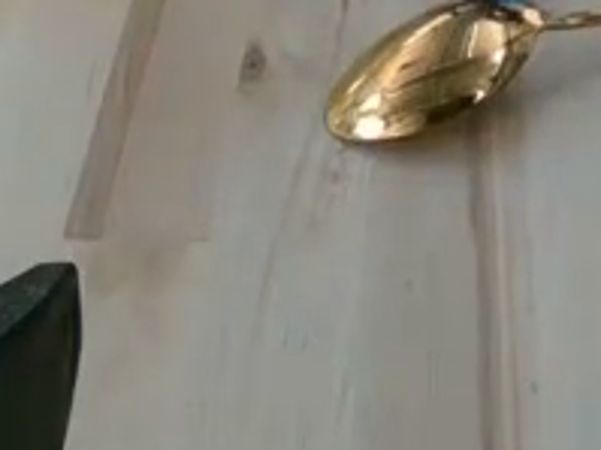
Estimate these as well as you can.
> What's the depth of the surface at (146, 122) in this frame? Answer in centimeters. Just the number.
30.3
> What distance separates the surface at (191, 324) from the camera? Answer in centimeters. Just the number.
26.2
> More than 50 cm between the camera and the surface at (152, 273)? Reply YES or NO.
NO
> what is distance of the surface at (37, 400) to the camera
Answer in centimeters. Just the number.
9.5
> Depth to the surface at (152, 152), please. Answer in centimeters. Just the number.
29.6
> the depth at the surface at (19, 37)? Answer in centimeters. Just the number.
33.2
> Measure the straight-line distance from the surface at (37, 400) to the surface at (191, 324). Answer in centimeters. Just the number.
16.7
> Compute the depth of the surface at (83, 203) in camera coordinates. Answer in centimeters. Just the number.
28.9
